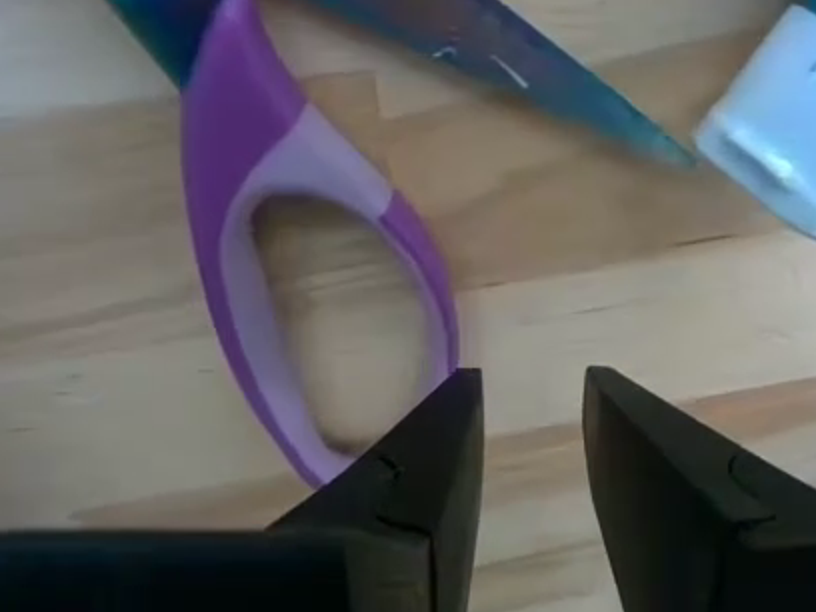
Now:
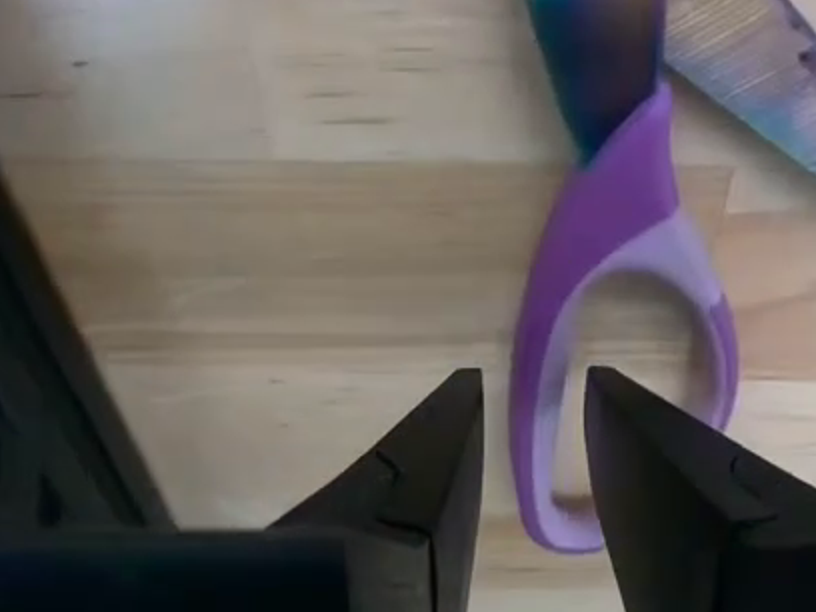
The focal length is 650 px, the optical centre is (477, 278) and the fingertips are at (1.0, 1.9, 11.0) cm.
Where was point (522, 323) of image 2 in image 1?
[200, 269]
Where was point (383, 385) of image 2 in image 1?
[111, 365]
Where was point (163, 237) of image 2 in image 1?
out of view
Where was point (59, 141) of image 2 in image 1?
out of view
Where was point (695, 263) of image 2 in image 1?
[345, 174]
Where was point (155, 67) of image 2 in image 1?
out of view
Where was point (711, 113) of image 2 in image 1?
[318, 12]
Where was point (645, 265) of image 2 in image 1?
[293, 185]
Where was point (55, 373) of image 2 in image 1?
out of view
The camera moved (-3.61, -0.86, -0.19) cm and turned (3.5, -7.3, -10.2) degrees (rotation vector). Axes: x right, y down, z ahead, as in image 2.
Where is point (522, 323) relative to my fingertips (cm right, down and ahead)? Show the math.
Match in image 1: (200, 269)
Lens distortion: small
With the camera's turn undone = (200, 269) rotated by (-3.5, 7.3, 10.2) degrees = (295, 268)
Disparity in x = 295 - 522 = -227 px
Pixels from centre = 295 - 477 = -182 px
Depth = (focal length × move right - pixels from centre × move ahead) / disparity = (650 × (-3.61) - (-182) × (-0.19)) / (-227) = (-2346.5 - 34.58) / (-227) = -2381.08 / (-227) = 10.5 cm
Right of the camera = (x - centre x) × depth / focal length = (522 - 477) × 10.5 / 650 = 0.7 cm
Down from the camera = (y - centre y) × depth / focal length = (323 - 278) × 10.5 / 650 = 0.7 cm
From the fingertips = (right, down, depth) - fingertips = (0.7, 0.7, 10.5) - (1.0, 1.9, 11.0) = (-0.3, -1.2, -0.5) cm
Between the fingers? maybe
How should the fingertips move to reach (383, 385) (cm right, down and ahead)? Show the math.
Match in image 1: (111, 365)
Lens distortion: small
With the camera's turn undone = (111, 365) rotated by (-3.5, 7.3, 10.2) degrees = (199, 343)
Disparity in x = 199 - 383 = -184 px
Pixels from centre = 199 - 477 = -278 px
Depth = (focal length × move right - pixels from centre × move ahead) / disparity = (650 × (-3.61) - (-278) × (-0.19)) / (-184) = (-2346.5 - 52.82) / (-184) = -2399.32 / (-184) = 13.0 cm
Right of the camera = (x - centre x) × depth / focal length = (383 - 477) × 13.0 / 650 = -1.9 cm
Down from the camera = (y - centre y) × depth / focal length = (385 - 278) × 13.0 / 650 = 2.1 cm
From the fingertips = (right, down, depth) - fingertips = (-1.9, 2.1, 13.0) - (1.0, 1.9, 11.0) = (-2.9, 0.2, 2.0) cm
Between the fingers? no
